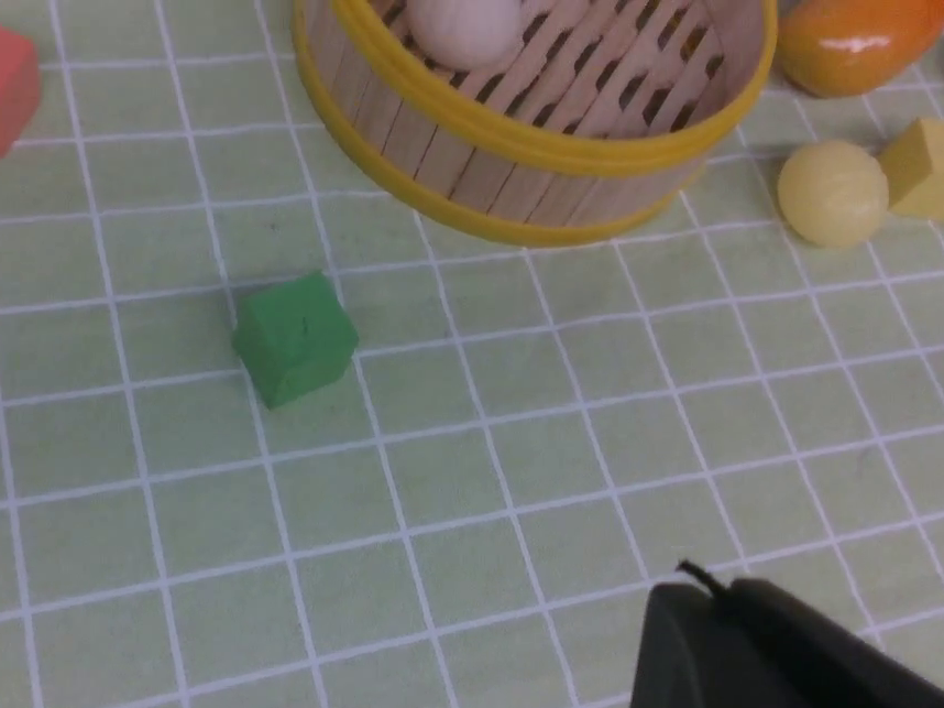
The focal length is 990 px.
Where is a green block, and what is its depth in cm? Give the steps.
Position in the image: (297, 334)
Edges: (243, 363), (344, 312)
Size in pixels = √((344 − 243)² + (363 − 312)²) = 113 px
Actual size ≈ 4.6 cm
Depth = focal length × actual size ÷ size in pixels = 990 × 4.6 ÷ 113 = 40.3 cm
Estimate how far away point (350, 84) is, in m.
0.439
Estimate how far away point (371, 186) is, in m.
0.462
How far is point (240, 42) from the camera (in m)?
0.478
